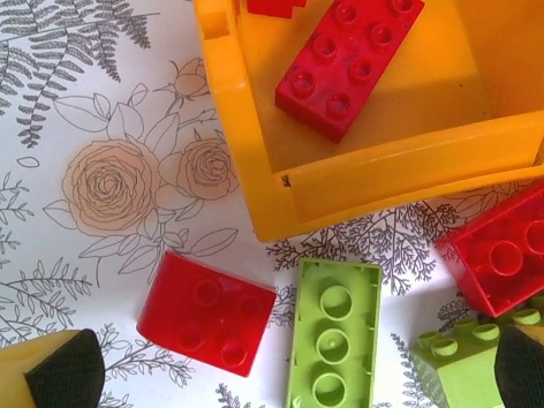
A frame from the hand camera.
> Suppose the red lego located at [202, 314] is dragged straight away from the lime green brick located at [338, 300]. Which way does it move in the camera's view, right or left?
Left.
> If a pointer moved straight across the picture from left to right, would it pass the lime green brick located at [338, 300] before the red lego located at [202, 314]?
No.
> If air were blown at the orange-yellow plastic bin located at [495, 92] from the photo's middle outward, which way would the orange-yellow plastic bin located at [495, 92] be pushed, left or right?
Right.
